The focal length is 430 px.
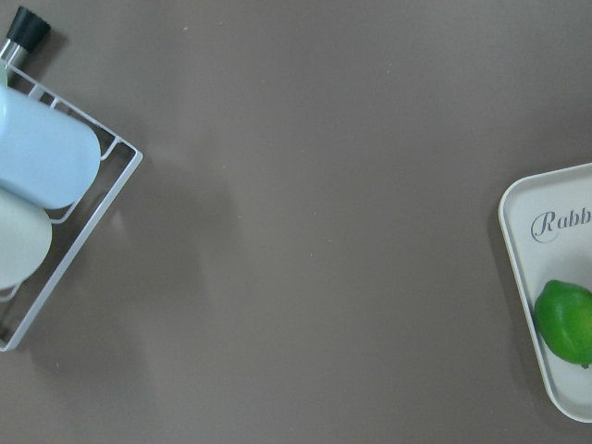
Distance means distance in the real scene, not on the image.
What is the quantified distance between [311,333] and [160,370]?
150 mm

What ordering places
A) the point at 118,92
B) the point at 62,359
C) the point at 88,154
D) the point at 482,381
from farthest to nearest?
the point at 118,92 > the point at 62,359 > the point at 482,381 > the point at 88,154

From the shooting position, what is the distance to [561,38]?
45.0 cm

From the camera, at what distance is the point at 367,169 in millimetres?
438

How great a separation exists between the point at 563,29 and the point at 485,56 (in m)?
0.089

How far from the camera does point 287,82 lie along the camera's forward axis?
0.463 metres

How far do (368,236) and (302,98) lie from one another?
16.3 centimetres

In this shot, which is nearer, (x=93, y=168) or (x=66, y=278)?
(x=93, y=168)

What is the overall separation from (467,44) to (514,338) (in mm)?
302

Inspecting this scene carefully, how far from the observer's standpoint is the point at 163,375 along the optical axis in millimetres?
414

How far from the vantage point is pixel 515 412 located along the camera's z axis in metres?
0.386

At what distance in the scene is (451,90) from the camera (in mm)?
448

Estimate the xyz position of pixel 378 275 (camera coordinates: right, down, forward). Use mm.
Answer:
(80, 49, 418)

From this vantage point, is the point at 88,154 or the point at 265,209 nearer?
the point at 88,154

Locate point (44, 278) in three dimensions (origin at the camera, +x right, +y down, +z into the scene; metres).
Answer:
(-0.257, 0.055, 0.438)

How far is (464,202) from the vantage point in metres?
0.425

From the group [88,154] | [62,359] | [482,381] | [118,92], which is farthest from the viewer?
[118,92]

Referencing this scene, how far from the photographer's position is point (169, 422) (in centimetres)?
40.6

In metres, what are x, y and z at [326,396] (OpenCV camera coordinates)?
(0.028, 0.160, 0.400)

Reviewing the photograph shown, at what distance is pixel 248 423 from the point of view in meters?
0.401

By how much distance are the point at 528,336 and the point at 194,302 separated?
31.7 cm

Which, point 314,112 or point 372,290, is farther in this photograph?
point 314,112

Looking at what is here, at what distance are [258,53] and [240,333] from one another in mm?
299
